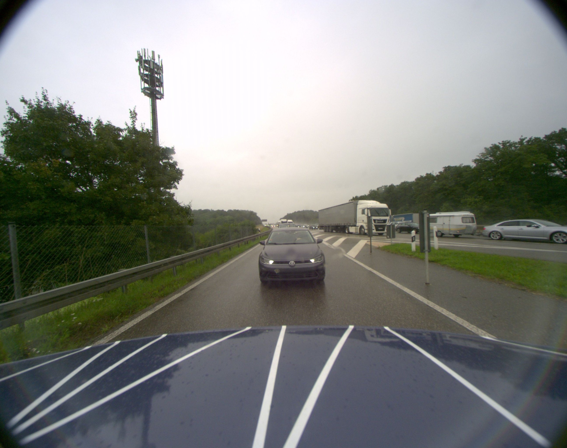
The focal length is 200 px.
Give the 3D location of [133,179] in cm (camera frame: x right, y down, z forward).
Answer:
(-599, -185, 792)

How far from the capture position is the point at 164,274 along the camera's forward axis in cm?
549

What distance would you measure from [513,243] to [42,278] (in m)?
21.3

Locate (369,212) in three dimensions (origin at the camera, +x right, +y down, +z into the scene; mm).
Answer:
(10237, -1713, 24118)

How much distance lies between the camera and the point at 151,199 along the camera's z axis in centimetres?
832

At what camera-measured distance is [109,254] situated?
21.4ft

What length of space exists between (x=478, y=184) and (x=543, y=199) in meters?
28.3

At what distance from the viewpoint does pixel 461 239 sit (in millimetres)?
16279

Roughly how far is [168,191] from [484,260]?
43.5ft

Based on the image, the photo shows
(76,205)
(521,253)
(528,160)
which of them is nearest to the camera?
(76,205)

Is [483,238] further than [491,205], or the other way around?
[491,205]

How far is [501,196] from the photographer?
191 feet

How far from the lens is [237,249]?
14805 mm

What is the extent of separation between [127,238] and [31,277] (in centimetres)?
227

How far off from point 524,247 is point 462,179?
243ft

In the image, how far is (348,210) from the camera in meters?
24.9

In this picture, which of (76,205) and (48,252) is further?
(76,205)

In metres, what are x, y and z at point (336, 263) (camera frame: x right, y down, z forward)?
(2.14, 1.52, 8.16)

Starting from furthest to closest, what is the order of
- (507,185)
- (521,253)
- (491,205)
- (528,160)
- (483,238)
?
(507,185)
(491,205)
(528,160)
(483,238)
(521,253)

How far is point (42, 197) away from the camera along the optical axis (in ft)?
18.6

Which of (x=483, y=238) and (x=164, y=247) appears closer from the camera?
(x=164, y=247)

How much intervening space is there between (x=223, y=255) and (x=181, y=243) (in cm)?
272

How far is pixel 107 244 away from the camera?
6.33m
